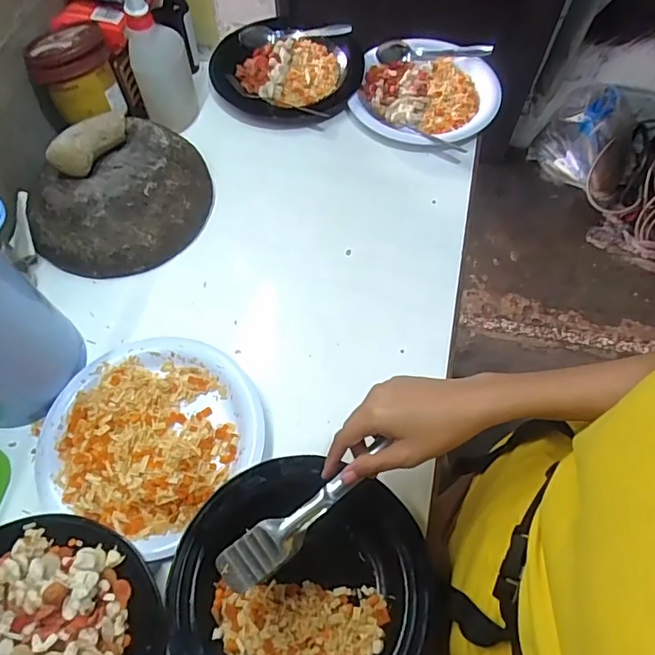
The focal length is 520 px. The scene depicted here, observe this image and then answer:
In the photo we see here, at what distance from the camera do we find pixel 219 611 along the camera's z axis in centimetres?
45.2

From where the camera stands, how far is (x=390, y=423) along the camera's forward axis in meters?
0.40

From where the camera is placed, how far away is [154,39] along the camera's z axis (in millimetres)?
639

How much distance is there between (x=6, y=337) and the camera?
18.91 inches

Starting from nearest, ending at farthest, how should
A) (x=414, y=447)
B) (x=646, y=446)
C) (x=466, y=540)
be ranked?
1. (x=646, y=446)
2. (x=414, y=447)
3. (x=466, y=540)

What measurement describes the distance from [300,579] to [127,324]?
336 mm

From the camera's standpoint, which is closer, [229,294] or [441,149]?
[229,294]

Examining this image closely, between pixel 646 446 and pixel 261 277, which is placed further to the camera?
pixel 261 277

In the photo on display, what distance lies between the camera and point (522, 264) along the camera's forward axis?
1.66m

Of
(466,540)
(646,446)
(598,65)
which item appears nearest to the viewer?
(646,446)

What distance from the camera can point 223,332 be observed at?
1.957 feet

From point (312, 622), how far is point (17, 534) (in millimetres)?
276

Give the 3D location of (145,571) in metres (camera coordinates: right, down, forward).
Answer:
(-0.162, 0.217, 0.460)

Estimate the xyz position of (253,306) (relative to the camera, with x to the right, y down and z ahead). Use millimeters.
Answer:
(-88, -25, 611)

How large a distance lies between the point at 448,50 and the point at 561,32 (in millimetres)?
886

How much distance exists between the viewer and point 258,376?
1.866ft

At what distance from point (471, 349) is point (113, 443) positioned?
118.2cm

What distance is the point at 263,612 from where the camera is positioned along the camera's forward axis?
45.2 cm

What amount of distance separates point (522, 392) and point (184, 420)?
1.113 feet

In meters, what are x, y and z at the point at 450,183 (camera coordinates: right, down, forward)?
(0.164, -0.193, 0.693)

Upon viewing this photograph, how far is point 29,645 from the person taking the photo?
1.390 ft

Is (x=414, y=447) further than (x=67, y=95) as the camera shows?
No

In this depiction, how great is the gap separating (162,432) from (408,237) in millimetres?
375
